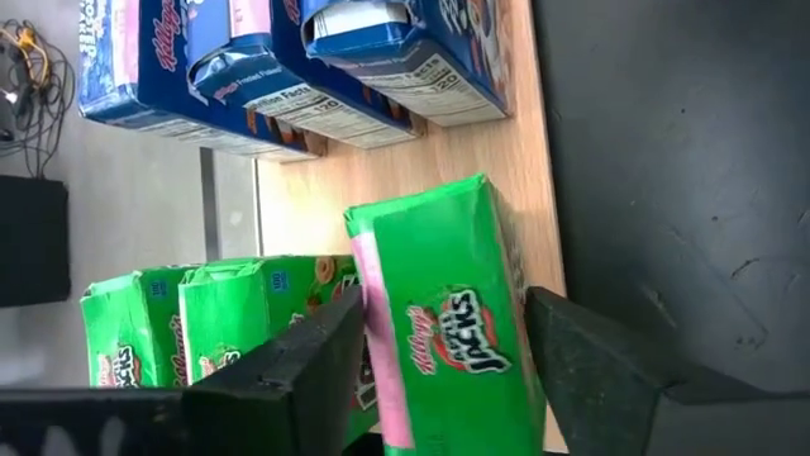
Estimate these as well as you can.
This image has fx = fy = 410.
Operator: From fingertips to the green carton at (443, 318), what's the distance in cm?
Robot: 1.2 cm
